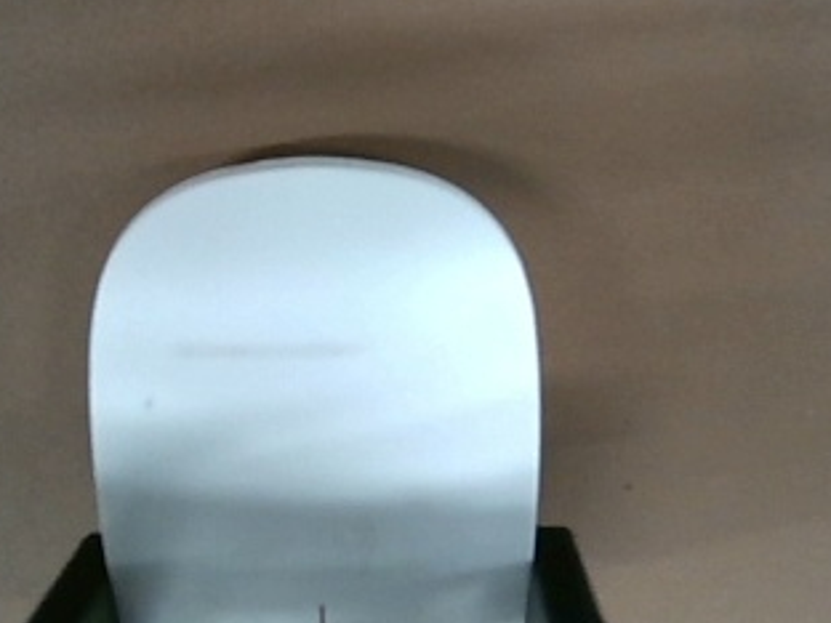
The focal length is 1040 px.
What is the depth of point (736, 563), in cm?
17.2
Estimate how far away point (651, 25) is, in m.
0.128
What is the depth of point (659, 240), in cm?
14.3
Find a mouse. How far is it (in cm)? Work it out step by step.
Position in the image: (318, 347)
Edge pixels: (94, 465), (539, 465)
Size in pixels = 539 − 94 = 445 px
Real size ≈ 5.9 cm
Depth = focal length × real size / size in pixels = 1040 × 5.9 / 445 = 13.8 cm
